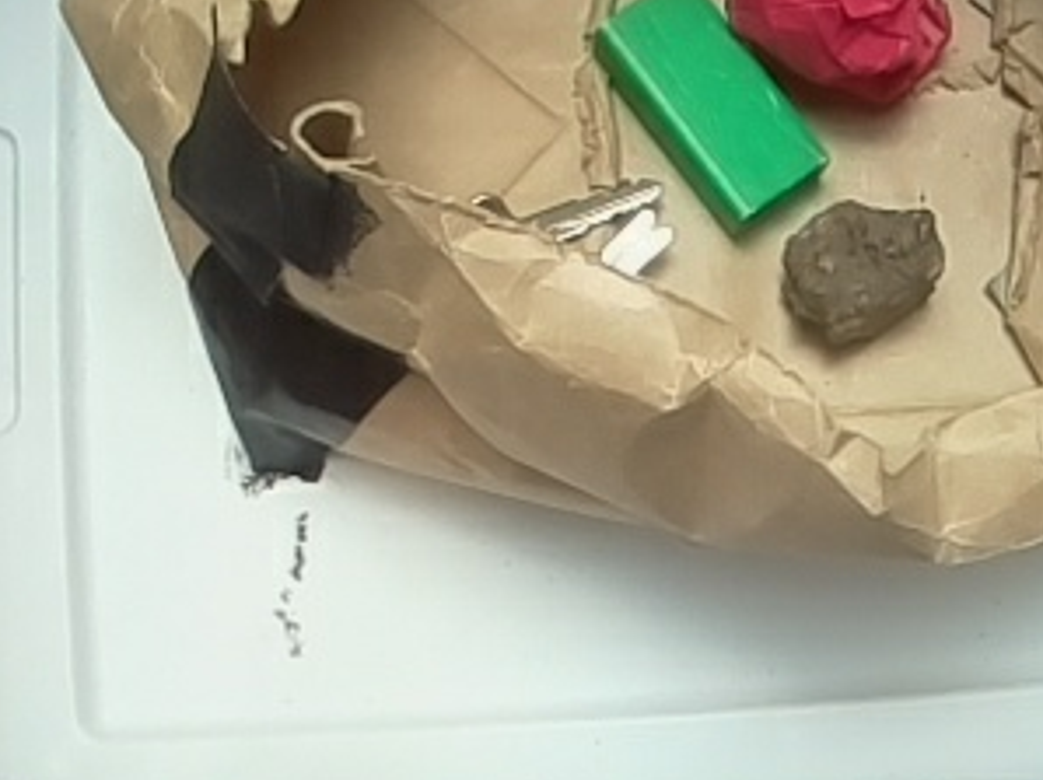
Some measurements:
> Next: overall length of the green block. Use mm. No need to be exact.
61
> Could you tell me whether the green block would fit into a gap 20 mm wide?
No
